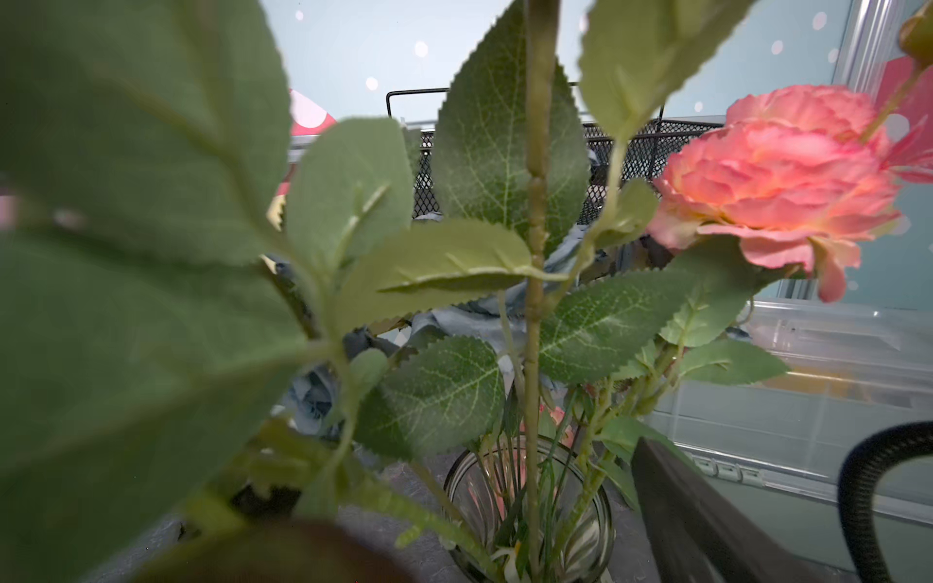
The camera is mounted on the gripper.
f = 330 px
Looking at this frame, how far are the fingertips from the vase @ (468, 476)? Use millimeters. ~17 mm.
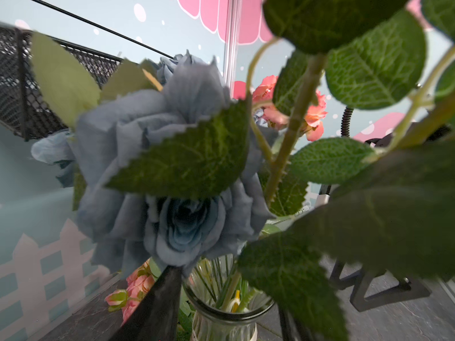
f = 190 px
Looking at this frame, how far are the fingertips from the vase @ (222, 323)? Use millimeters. ~98 mm.
